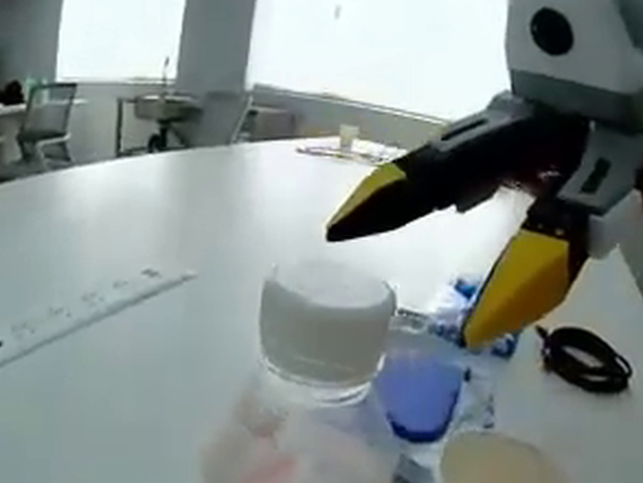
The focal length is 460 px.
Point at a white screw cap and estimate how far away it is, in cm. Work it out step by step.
Position in the image: (328, 315)
Endpoints: (261, 305), (384, 338)
Apparent size = √((384 − 261)² + (338 − 305)²) = 127 px
Actual size ≈ 2.9 cm
Distance = focal length × actual size ÷ apparent size = 460 × 2.9 ÷ 127 = 10.5 cm
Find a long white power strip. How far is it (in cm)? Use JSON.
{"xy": [44, 326], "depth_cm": 37.0}
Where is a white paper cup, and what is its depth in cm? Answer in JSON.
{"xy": [492, 475], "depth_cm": 18.9}
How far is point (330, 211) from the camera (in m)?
0.814
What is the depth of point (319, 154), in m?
1.393
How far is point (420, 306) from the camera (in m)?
0.516
